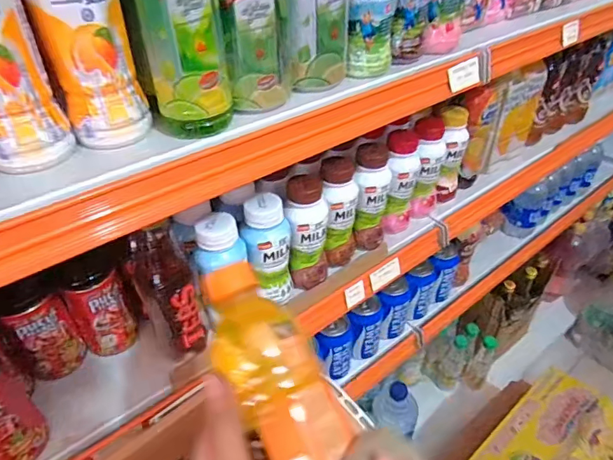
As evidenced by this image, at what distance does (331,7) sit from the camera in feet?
1.17

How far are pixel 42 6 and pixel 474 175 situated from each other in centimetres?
62.8

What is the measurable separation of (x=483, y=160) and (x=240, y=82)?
49.9 centimetres

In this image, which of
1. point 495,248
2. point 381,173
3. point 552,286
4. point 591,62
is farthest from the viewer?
point 552,286

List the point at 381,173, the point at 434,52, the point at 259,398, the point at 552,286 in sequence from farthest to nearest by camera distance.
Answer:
the point at 552,286
the point at 381,173
the point at 434,52
the point at 259,398

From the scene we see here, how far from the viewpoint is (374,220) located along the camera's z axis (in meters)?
0.58

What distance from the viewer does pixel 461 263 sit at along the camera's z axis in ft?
2.78

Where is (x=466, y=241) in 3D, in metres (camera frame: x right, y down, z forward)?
(0.294, 0.022, 0.815)

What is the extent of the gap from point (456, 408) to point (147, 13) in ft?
3.85

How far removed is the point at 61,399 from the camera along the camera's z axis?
0.58 metres

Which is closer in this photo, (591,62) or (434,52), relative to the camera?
(434,52)

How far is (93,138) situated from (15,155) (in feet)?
0.17

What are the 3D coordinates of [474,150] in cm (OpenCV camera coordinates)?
(26.1, -12.4, 69.1)

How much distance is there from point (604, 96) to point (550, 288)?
2.063 feet

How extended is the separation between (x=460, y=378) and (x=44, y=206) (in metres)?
1.09

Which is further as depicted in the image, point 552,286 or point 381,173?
point 552,286

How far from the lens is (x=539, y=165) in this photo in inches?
34.74

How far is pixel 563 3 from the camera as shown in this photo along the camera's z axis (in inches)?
24.93

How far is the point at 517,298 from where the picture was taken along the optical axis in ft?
3.59

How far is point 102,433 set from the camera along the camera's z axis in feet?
1.42

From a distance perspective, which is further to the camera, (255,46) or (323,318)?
(323,318)

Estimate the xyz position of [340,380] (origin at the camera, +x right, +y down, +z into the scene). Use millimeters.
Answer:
(59, 262, 771)

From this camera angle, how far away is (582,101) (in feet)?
2.79
